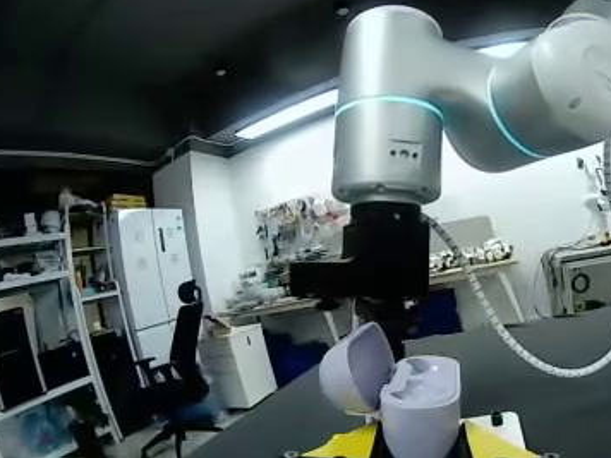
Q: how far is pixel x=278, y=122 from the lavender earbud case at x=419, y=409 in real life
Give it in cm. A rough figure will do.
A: about 370 centimeters
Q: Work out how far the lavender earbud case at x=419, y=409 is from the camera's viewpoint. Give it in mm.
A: about 88 millimeters
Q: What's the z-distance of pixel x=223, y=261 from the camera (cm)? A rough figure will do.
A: about 385 centimeters
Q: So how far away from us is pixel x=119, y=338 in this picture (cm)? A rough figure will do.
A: about 282 centimeters
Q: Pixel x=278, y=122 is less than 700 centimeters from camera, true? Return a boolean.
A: true
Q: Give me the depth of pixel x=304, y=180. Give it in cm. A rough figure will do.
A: about 377 centimeters
